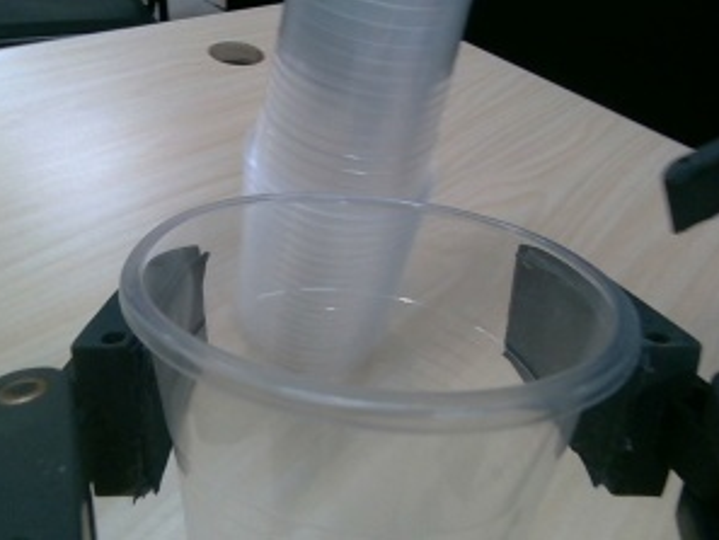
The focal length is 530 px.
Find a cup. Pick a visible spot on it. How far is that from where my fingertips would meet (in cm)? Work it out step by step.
Where the fingertips would meet: at (350, 284), depth ≈ 11.4 cm
Cup: at (400, 446), depth ≈ 5.9 cm
Ahead = object depth − fingertip depth = 5.9 − 11.4 = -5.5 cm
Right of the fingertips ≈ 0.1 cm
Down from the fingertips ≈ 1.5 cm
Total distance = √(ahead² + right² + down²) = √((-5.5)² + 0.1² + 1.5²) = 5.7 cm
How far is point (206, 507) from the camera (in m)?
0.08
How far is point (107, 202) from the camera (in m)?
0.29
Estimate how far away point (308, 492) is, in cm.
6.4
